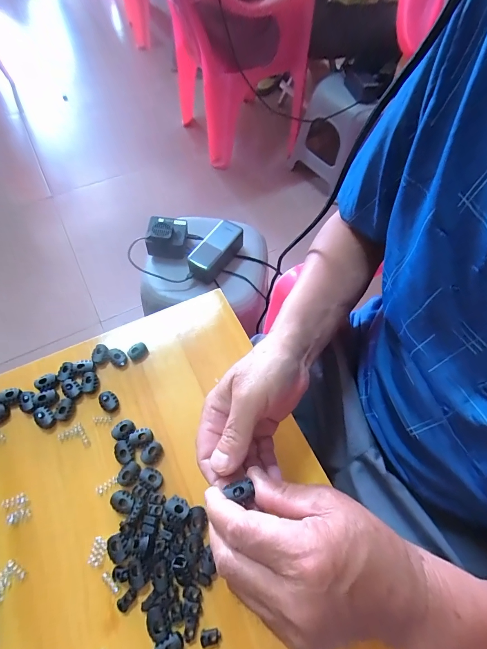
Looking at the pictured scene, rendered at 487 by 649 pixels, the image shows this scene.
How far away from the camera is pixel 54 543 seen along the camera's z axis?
284mm

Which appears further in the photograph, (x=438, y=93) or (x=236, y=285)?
(x=236, y=285)

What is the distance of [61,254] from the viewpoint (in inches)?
45.33

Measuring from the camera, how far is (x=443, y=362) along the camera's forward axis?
264 millimetres

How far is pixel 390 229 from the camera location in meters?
0.292

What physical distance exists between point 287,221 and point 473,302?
97.8 cm

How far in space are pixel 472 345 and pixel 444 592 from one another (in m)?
0.161

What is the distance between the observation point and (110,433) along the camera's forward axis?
0.319m

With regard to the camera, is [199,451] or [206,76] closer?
[199,451]

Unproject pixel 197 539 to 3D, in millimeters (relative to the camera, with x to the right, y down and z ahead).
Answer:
(-39, 187, 279)

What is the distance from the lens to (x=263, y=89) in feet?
4.795

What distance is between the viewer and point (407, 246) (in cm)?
27.3

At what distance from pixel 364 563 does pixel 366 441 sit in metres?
0.210

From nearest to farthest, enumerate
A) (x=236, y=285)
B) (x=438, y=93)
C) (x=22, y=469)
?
(x=438, y=93)
(x=22, y=469)
(x=236, y=285)

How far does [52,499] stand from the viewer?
29.8 cm

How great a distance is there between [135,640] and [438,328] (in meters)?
0.345

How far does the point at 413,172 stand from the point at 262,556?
0.938ft

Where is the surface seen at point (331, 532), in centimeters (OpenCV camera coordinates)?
(5.2, 12.3, 19.0)

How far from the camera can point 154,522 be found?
11.27 inches

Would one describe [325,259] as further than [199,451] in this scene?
Yes

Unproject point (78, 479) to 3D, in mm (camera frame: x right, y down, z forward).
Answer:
(-157, 148, 307)

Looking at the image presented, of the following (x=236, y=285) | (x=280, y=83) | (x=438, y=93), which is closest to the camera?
(x=438, y=93)

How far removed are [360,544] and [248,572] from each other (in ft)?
0.220
